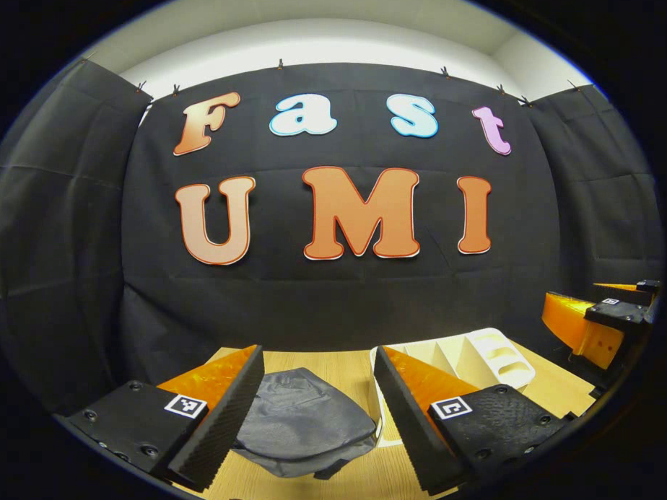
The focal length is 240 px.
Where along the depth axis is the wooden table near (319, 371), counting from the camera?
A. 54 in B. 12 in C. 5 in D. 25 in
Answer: D.
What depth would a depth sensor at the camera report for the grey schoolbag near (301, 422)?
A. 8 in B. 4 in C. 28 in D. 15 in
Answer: D.
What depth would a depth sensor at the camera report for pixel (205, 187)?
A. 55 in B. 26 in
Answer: B.
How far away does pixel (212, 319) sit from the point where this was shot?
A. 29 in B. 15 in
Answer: A.
